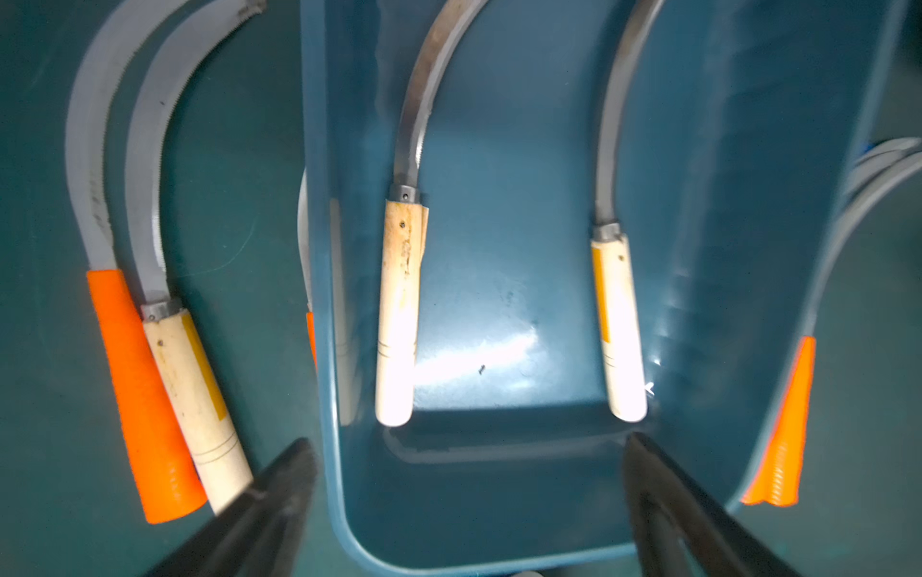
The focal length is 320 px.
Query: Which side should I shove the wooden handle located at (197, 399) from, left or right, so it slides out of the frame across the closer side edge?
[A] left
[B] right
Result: B
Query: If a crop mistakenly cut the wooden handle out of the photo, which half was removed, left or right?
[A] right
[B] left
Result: B
